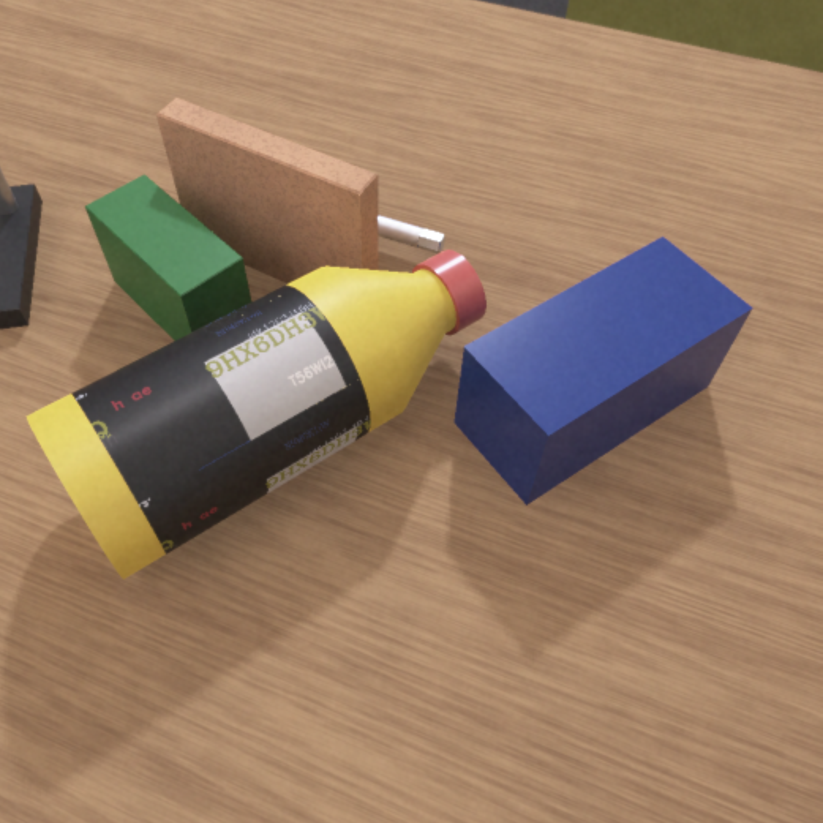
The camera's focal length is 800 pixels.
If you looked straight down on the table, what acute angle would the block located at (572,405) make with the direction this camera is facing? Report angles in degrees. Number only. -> 52
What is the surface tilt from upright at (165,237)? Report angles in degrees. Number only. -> 90
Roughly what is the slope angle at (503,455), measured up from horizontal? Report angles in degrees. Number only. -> 90
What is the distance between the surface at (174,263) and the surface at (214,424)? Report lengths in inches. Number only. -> 3.3
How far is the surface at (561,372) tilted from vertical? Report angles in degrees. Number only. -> 90
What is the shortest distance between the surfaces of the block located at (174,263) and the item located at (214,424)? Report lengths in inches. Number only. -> 0.6
